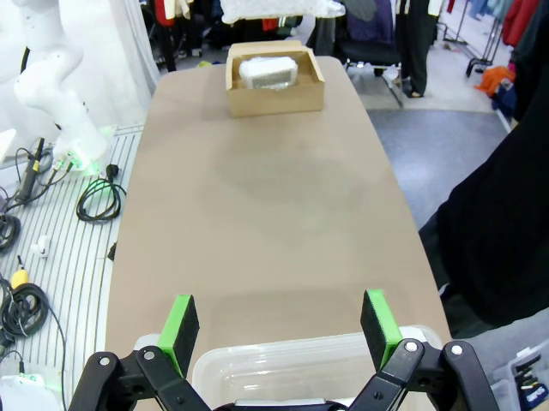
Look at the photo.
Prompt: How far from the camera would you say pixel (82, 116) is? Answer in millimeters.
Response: 787

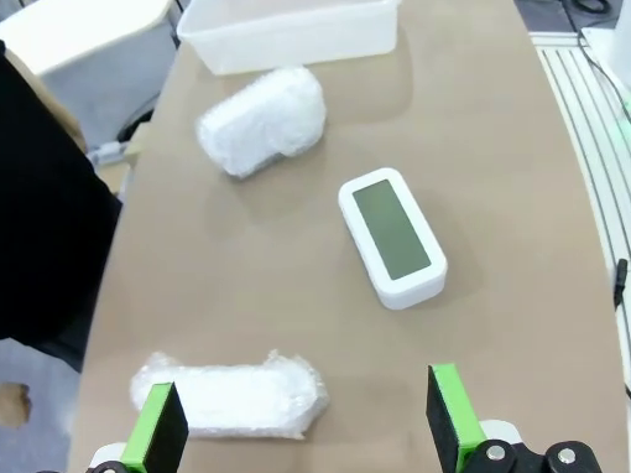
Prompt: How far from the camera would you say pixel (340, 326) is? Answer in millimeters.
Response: 441

